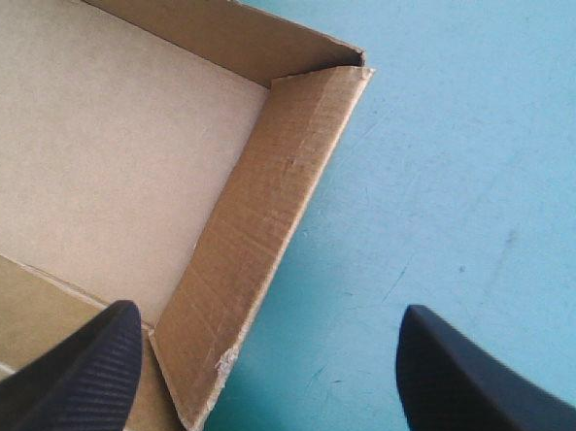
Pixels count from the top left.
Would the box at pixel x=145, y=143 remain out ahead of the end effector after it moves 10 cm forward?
yes
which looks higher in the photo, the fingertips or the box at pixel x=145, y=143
In the photo, the box at pixel x=145, y=143 appears higher than the fingertips.
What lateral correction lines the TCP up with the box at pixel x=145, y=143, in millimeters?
It comes to 80 mm left.
